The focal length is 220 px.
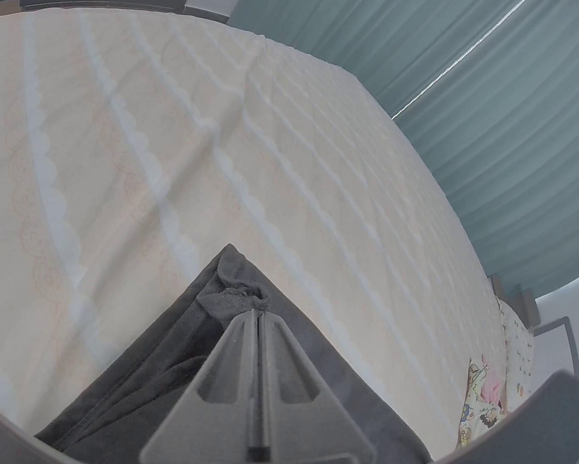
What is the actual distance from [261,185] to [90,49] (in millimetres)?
268

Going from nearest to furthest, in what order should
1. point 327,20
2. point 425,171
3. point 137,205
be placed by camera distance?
point 137,205, point 425,171, point 327,20

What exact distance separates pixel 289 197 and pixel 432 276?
0.367 metres

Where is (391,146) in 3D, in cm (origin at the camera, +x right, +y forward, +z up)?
(33.2, 64.4, 26.3)

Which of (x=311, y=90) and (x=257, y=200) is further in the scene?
(x=311, y=90)

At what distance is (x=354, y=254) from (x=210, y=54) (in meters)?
0.375

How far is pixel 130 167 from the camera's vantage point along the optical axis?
135 mm

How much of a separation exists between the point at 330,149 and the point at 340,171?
4.7 centimetres

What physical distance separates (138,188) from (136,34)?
0.268m

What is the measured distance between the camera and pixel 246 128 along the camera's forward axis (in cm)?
23.9

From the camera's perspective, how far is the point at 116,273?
107 mm

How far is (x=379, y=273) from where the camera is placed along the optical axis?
287 mm

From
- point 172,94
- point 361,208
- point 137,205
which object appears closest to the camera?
point 137,205

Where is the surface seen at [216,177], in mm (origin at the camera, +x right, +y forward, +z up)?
(-65, 185, 48)

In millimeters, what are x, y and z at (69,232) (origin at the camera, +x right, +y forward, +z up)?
(-134, 95, -4)

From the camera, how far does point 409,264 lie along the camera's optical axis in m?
0.358

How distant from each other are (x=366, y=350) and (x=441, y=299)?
300 millimetres

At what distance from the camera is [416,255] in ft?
1.298

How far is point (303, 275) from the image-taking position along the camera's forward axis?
8.07 inches

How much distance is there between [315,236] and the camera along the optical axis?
236 millimetres

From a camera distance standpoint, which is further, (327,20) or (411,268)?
(327,20)

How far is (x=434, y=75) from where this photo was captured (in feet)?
3.311

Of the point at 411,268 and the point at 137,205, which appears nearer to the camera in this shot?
the point at 137,205
